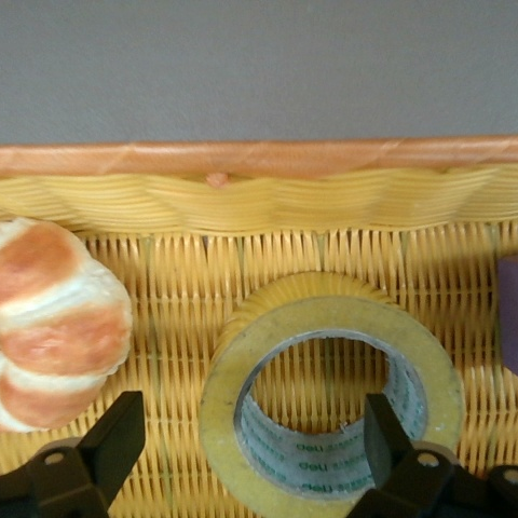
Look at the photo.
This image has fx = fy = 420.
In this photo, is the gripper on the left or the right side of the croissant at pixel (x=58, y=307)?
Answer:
right
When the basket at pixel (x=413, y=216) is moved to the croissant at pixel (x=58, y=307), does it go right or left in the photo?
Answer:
left
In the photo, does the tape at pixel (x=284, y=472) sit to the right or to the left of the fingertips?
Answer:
right
